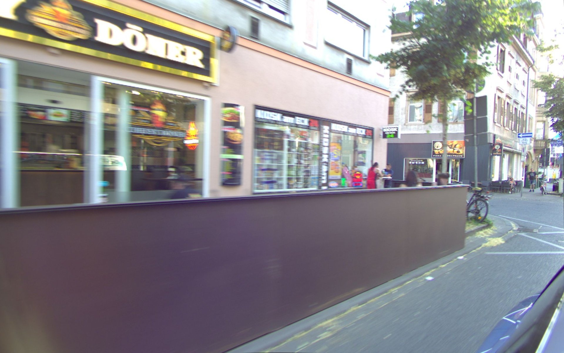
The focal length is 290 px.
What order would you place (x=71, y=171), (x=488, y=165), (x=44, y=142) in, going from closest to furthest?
(x=71, y=171)
(x=44, y=142)
(x=488, y=165)

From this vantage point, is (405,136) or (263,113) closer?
(263,113)

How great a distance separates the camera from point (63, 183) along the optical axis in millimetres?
7157

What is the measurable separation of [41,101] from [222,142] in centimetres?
351

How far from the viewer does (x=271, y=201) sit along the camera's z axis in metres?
8.25

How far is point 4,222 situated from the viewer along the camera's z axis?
4.68m

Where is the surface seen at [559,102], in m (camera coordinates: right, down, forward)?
(22.54, -5.46, 23.39)

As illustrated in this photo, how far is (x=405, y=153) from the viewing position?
23806 millimetres

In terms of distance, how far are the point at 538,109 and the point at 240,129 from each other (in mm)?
39624

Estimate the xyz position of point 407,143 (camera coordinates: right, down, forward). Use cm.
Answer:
(1053, -229, 2371)

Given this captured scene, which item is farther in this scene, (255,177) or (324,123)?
(324,123)

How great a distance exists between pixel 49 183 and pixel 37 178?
247 mm

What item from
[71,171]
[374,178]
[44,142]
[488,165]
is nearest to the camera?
[71,171]

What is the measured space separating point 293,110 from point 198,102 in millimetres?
2756

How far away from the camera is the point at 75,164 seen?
8.93m

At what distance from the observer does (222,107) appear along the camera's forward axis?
7.06 metres

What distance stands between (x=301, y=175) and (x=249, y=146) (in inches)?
83.5

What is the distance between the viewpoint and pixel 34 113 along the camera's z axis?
7.19 meters

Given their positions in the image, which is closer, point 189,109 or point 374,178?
point 189,109

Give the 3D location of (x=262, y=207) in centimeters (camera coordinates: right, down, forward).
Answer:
(-43, 90, 800)

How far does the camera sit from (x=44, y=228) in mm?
4963

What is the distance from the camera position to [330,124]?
9721 millimetres

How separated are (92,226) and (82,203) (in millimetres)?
4308
